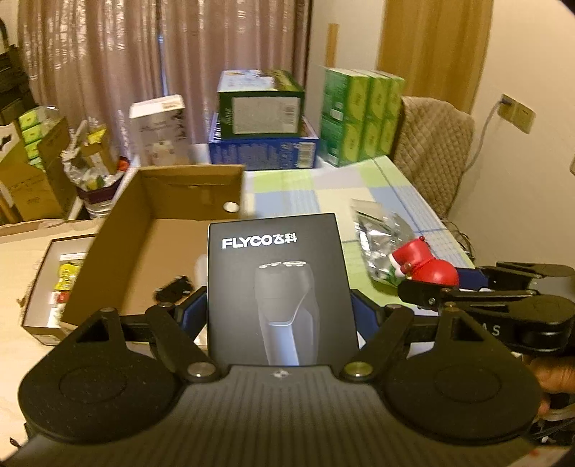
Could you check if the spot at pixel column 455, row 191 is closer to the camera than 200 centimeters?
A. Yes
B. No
A
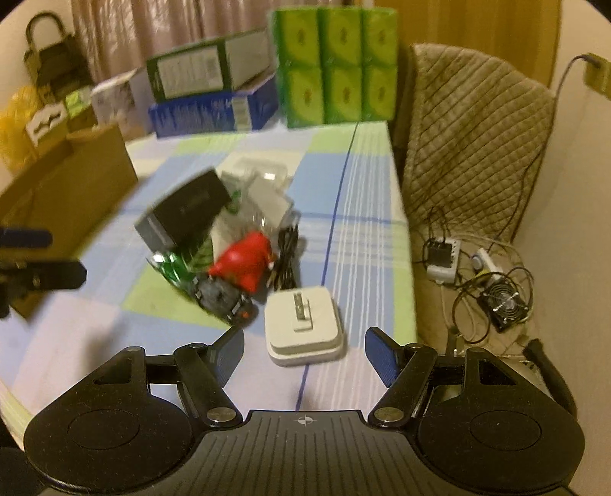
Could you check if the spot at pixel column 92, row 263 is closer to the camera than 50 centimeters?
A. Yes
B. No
A
